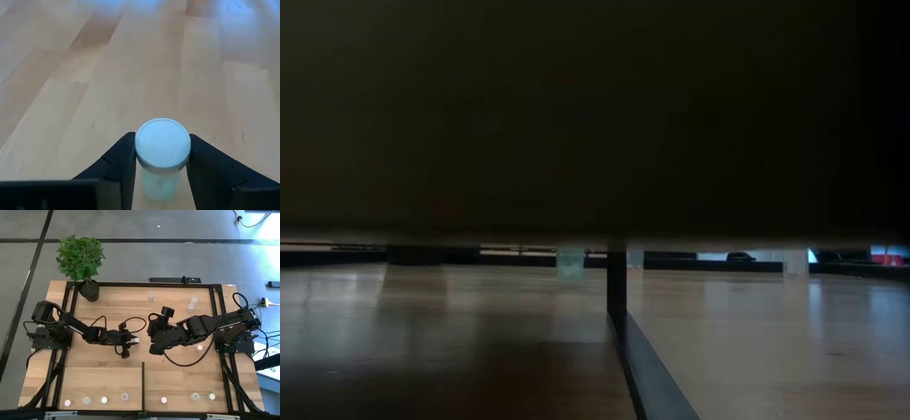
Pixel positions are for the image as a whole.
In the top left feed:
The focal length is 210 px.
Operator: How far does the camera sit from the white-capped bottle near x=162, y=144 in millimetres? Roughly is fine. Tell me briefly.
Robot: 95 mm or so.
Operator: I need the depth offset of the point at x=89, y=63 relative to the point at x=198, y=193, please. (in millimetres) Roughly is fine. Answer in a sentence.
Robot: Depth difference is 162 mm.
Operator: Work out how far the point at x=185, y=16 is from the point at x=218, y=101. (in millimetres) Roughly is fine. Tell me briefly.
Robot: About 166 mm apart.
Operator: Can you estimate how far the white-capped bottle near x=162, y=144 is from the point at x=89, y=63 in millimetres? Roughly is fine. Answer in a sentence.
Robot: I'd say 177 mm.
Operator: Depth estimate for the point at x=53, y=53, please. (in millimetres) Roughly is fine. Answer in a sentence.
Robot: The camera is 259 mm from the point at x=53, y=53.
